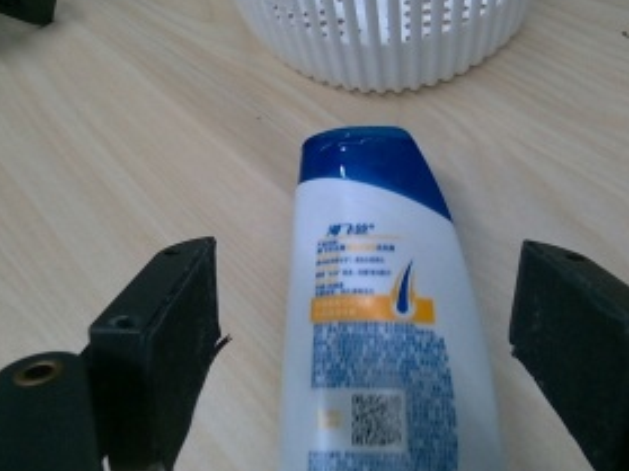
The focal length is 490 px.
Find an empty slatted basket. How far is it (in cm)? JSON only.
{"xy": [382, 32], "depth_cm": 18.5}
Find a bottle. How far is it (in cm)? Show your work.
Location: (382, 336)
Endpoints: (287, 315), (479, 315)
Span in the image = 479 - 287 = 192 px
Actual span: about 5.7 cm
Depth = focal length * actual span / span in the image = 490 * 5.7 / 192 = 14.5 cm
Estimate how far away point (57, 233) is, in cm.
21.5
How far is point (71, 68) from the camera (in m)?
0.266
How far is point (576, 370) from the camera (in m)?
0.079
